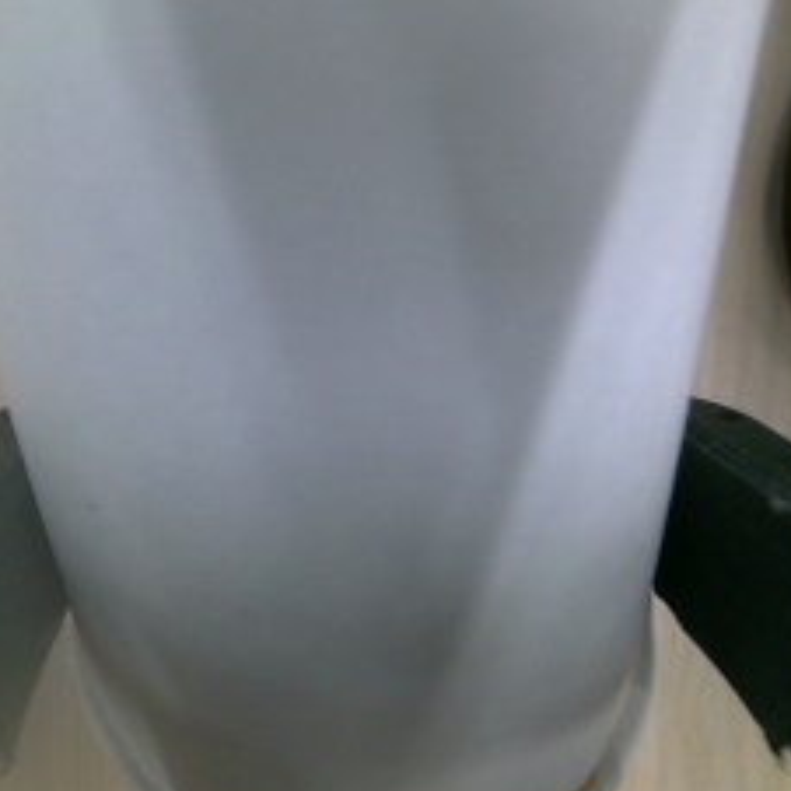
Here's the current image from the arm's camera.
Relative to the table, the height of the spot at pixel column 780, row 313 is 0.00m.
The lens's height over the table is 0.16m.
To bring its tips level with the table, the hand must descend 0.05m.
